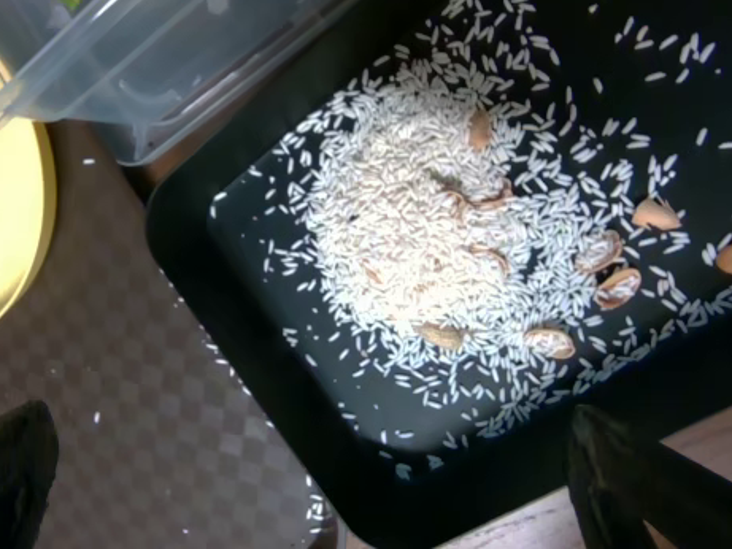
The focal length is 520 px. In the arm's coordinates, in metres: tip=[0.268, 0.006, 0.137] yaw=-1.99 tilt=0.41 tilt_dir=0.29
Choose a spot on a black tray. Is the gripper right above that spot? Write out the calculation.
Black tray: at (712, 367)
Where the gripper would land: (391, 301)
Error right in the picture ~ 0.119 m
Error up in the picture ~ -0.014 m
Picture right, in the arm's axes = (cos(yaw), sin(yaw)) = (cos(-1.99), sin(-1.99)) = (-0.407, -0.913)
Picture up, in the arm's axes = (-sin(yaw), cos(yaw)) = (0.913, -0.407)
Move = error right * picture right + error up * picture up = 0.119 * (-0.407, -0.913) + (-0.014) * (0.913, -0.407) = (-0.061, -0.103) m
Goal = tip + move = (0.268, 0.006) + (-0.061, -0.103) = (0.207, -0.097) m
Length of the move = sqrt((-0.061)**2 + (-0.103)**2) = 0.120 m
Lined up (within 0.02 m)? 0.120 >= 0.02, so no
